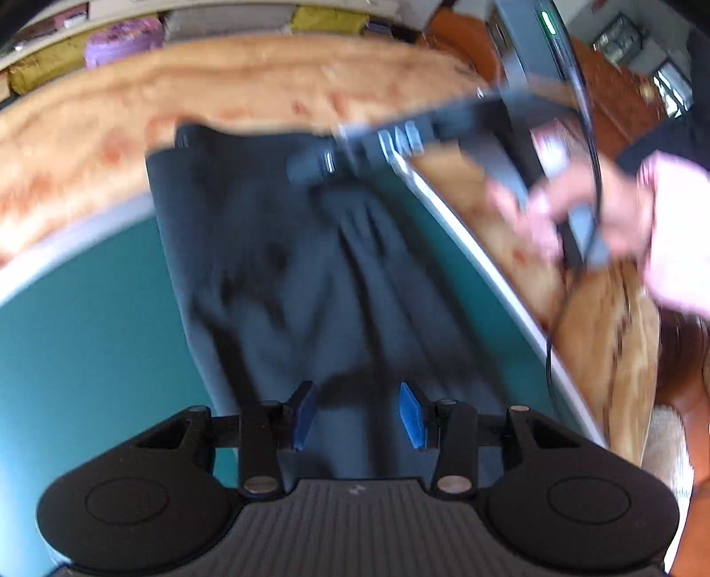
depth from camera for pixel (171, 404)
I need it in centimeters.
14.7
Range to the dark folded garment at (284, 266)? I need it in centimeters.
19.3
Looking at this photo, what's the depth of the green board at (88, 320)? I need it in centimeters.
14.2
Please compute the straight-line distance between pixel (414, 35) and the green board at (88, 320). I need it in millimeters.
2832
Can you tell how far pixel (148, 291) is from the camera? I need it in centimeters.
16.4
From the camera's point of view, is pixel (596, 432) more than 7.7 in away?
Yep
